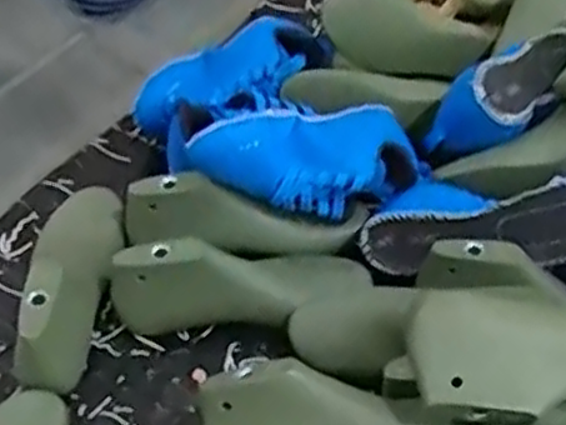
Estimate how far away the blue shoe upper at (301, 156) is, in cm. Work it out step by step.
Edges: (185, 166), (415, 156)
Physical size ≈ 19.6 cm
Size in pixels = √((415 − 185)² + (166 − 156)²) = 230 px
Focal length ≈ 810 px
Depth = focal length × physical size / size in pixels = 810 × 19.6 / 230 = 69.0 cm
